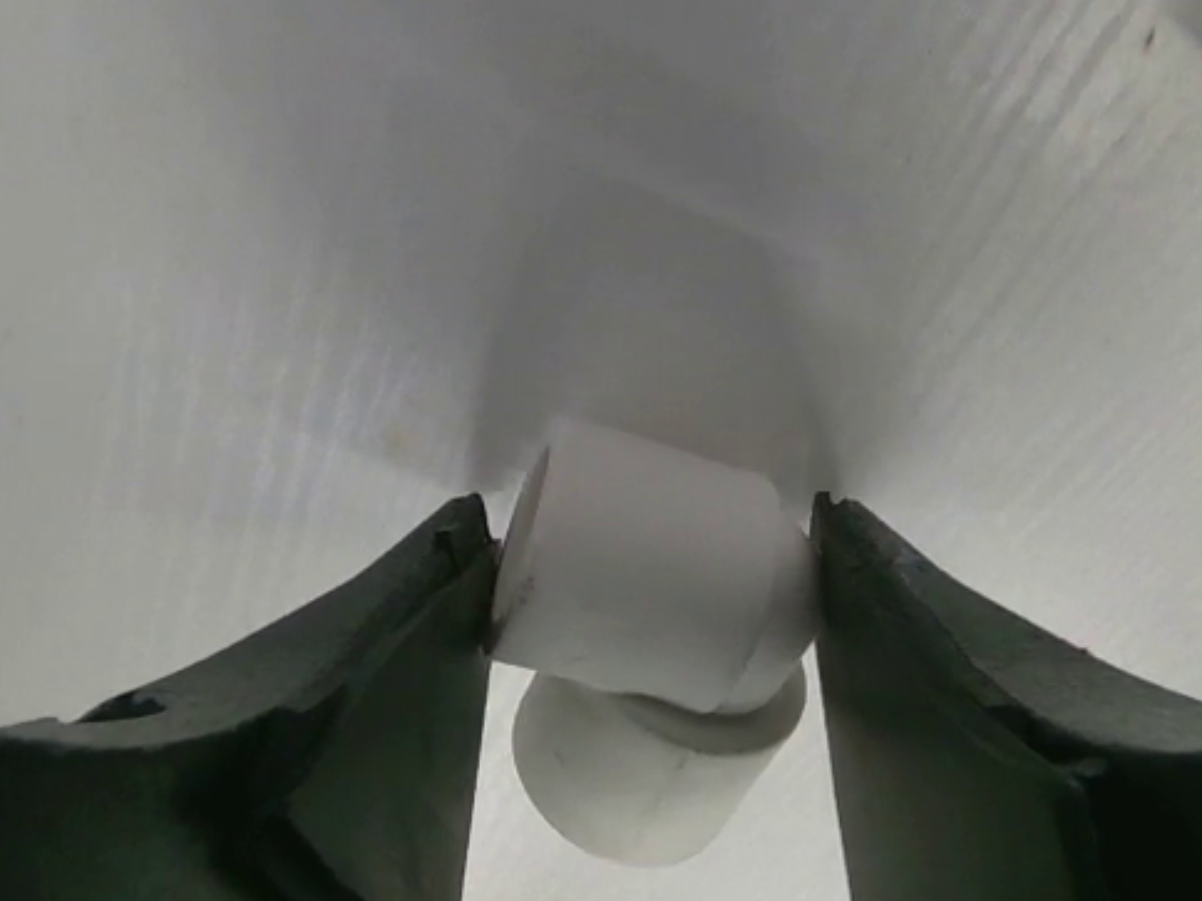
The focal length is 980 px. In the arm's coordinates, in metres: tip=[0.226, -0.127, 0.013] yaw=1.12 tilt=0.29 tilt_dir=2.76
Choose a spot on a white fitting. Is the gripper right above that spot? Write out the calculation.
White fitting: pixel (639, 778)
Where the gripper would land: (657, 519)
Offset right in the image ≈ -0.002 m
Offset up in the image ≈ -0.020 m
Image right, in the arm's axes = (cos(yaw), sin(yaw)) = (cos(1.12), sin(1.12)) = (0.436, 0.900)
Image up, in the arm's axes = (-sin(yaw), cos(yaw)) = (-0.900, 0.436)
Move = offset right * image right + offset up * image up = -0.002 * (0.436, 0.900) + (-0.020) * (-0.900, 0.436) = (0.017, -0.011) m
Target = tip + move = (0.226, -0.127) + (0.017, -0.011) = (0.243, -0.138) m
Distance to move = sqrt(0.017^2 + (-0.011)^2) = 0.02025 m
Lined up (within 0.02 m)? 0.02025 >= 0.02, so no
